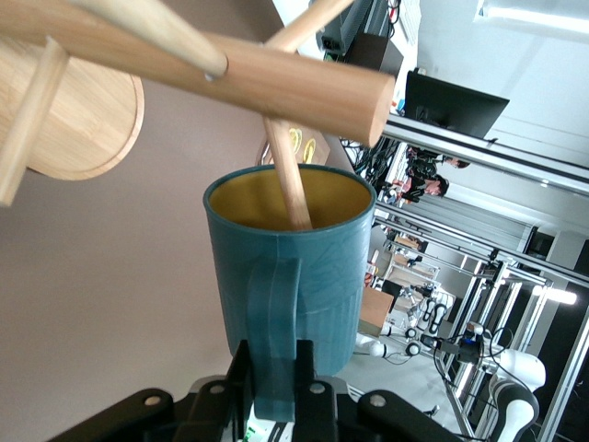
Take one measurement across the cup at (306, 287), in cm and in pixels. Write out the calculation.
Physical span ~ 6.6 cm
Opposite edges: (222, 303), (362, 278)
Apparent span = sqrt((362 - 222)**2 + (303 - 278)**2) = 142 px
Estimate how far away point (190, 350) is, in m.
0.70
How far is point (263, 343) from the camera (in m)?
0.12
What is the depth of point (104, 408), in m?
0.51
